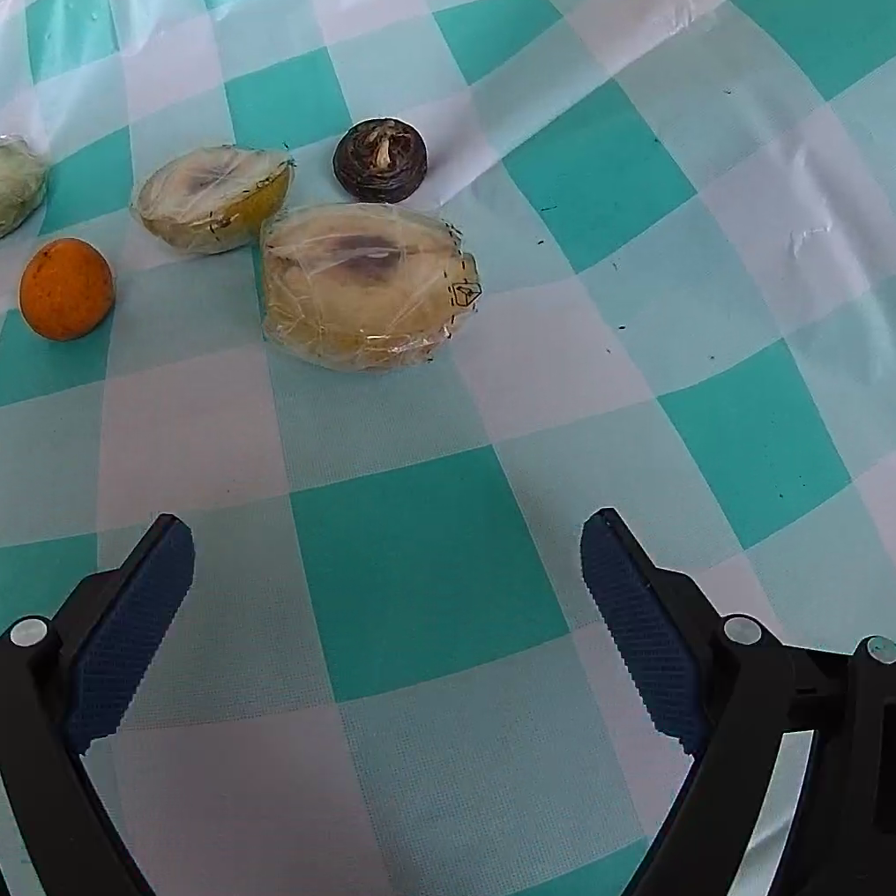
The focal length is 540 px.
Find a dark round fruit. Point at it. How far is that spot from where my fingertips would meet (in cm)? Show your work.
Where the fingertips would meet: at (397, 524), depth ≈ 12.9 cm
Dark round fruit: at (380, 159), depth ≈ 20.7 cm
Forward = object depth − fingertip depth = 20.7 − 12.9 = 7.8 cm
Right of the fingertips ≈ -0.6 cm
Down from the fingertips ≈ -12.4 cm
Total distance = √(forward² + right² + down²) = √(7.8² + (-0.6)² + (-12.4)²) = 14.7 cm
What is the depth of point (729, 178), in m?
0.142
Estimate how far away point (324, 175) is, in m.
0.232
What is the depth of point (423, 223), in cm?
16.6
